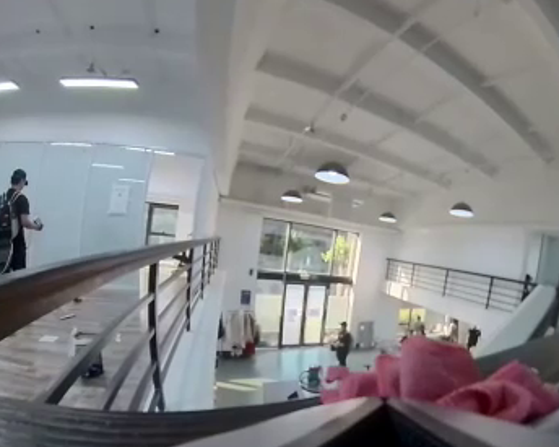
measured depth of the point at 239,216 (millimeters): 7559
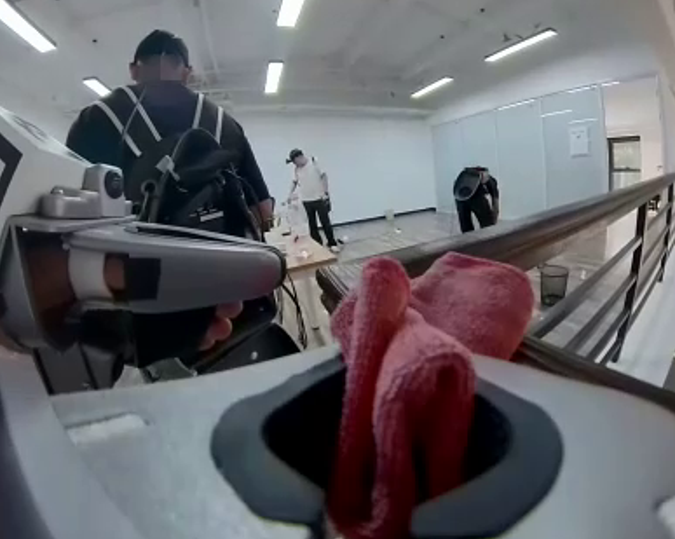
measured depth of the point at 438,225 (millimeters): 4807
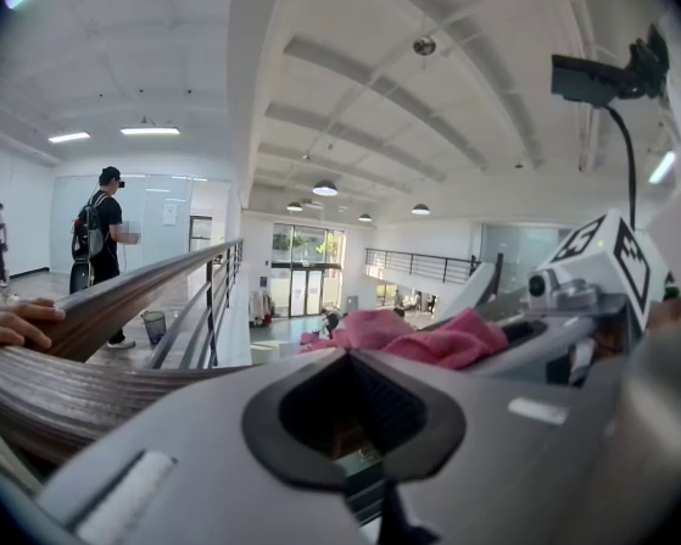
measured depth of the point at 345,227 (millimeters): 7746
